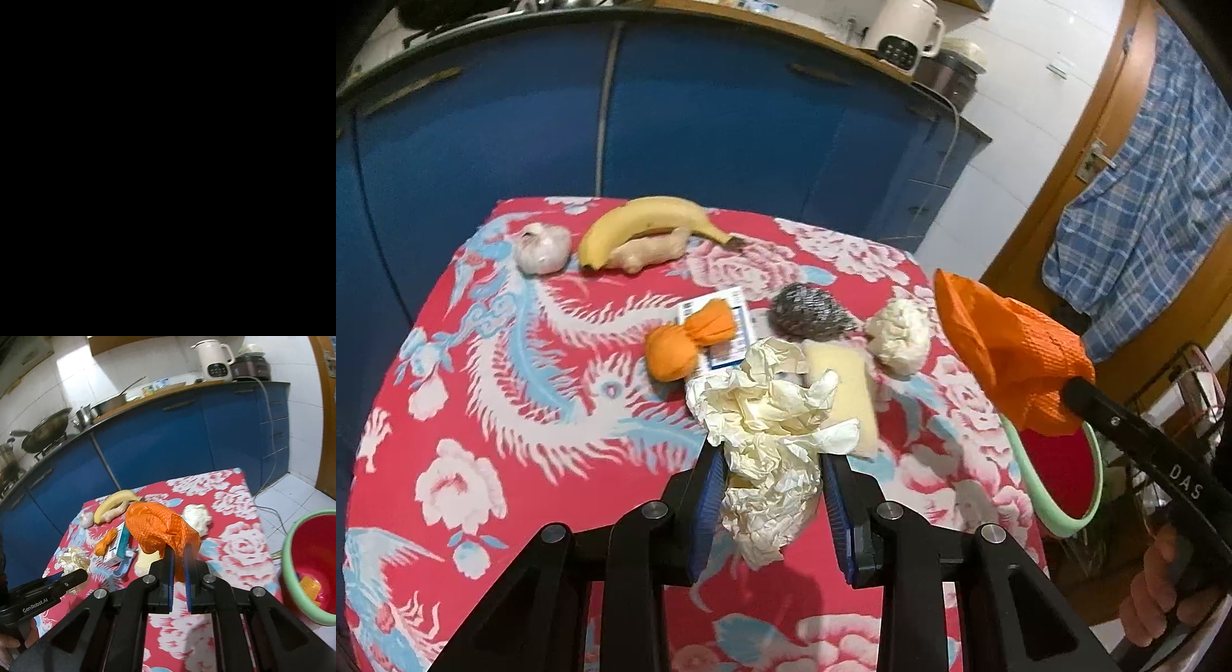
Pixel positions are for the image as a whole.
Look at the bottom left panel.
Point (x=228, y=580) appears at a camera distance of 19.7 cm.
Seen from the camera, point (x=273, y=529) lies at a depth of 78.9 cm.
Of the pair point (x=249, y=418) and point (x=282, y=433), the one farther out is point (x=282, y=433).
